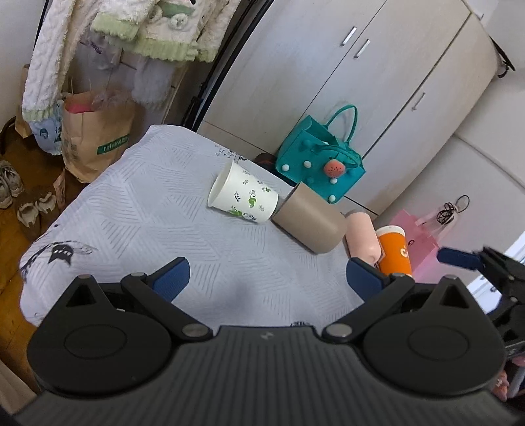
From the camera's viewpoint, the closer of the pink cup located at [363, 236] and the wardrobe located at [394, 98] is the pink cup.
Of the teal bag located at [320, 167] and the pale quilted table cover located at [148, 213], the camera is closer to the pale quilted table cover.
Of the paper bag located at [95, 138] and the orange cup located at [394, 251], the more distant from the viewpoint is the paper bag.
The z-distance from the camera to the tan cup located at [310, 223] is 36.0 centimeters.
